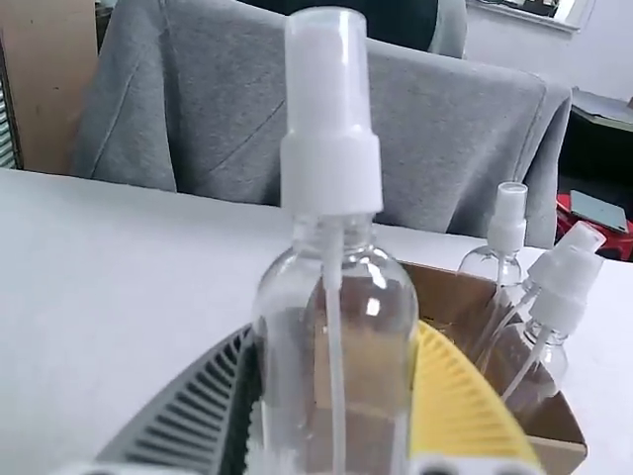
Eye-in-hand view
Operator: More than 0.24 m between the camera and the spot at pixel (432,207)?
[a] No [b] Yes
Robot: b
Operator: Looking at this photo, is the bottle at (331,298) or the spot at pixel (101,266) farther from where the picture was taken?
[a] the spot at pixel (101,266) [b] the bottle at (331,298)
Robot: a
Operator: What distance is the spot at pixel (192,341) from the camera at?
[a] 0.274 m [b] 0.188 m
Robot: a
Operator: What's the as-the-crow-flies distance from the spot at pixel (448,94) to the spot at pixel (228,186)?
[a] 0.294 m [b] 0.454 m [c] 0.191 m [d] 0.698 m
Robot: c
